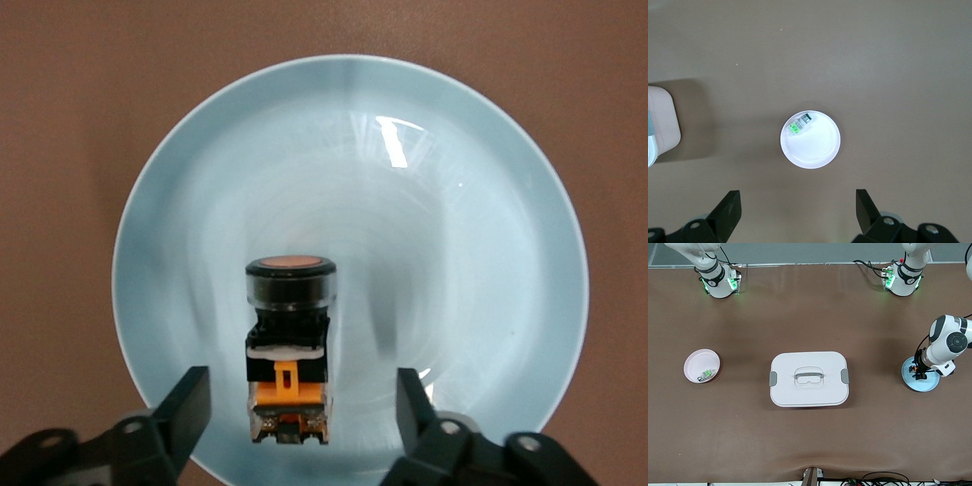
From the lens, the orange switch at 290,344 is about 0.139m away.
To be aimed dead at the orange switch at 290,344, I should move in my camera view up.
